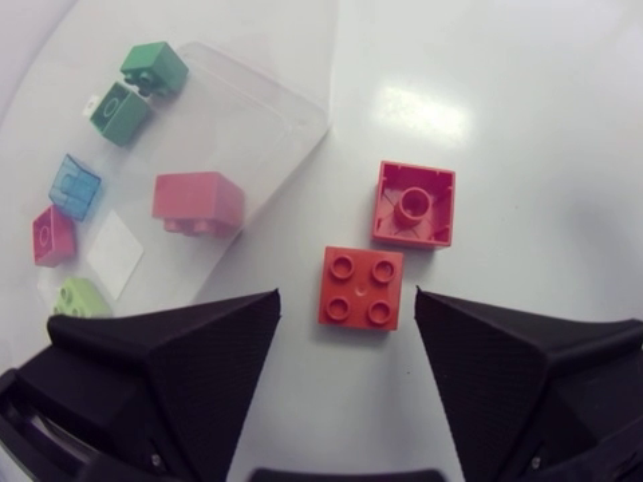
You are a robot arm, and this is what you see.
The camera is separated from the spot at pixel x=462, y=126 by 13.8 centimeters.
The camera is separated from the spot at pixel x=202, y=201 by 11.7 centimeters.
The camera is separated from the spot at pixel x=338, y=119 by 14.6 centimeters.
